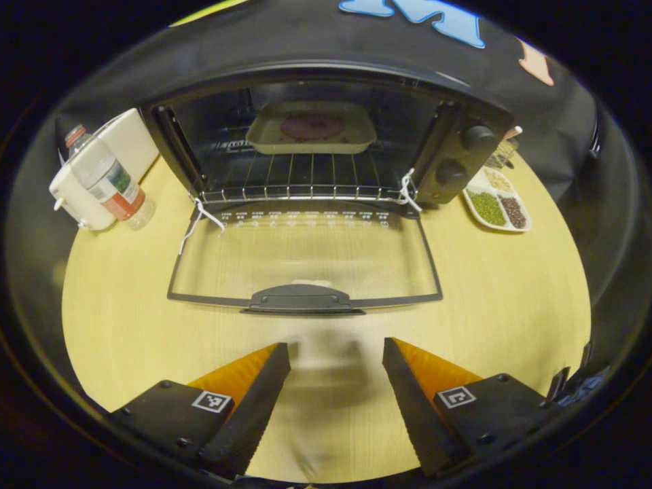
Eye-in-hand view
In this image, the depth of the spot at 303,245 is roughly 23.6 centimeters.
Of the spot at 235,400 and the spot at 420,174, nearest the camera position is the spot at 235,400.
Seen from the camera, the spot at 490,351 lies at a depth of 17.2 centimeters.
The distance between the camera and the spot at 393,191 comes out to 21.6 centimeters.
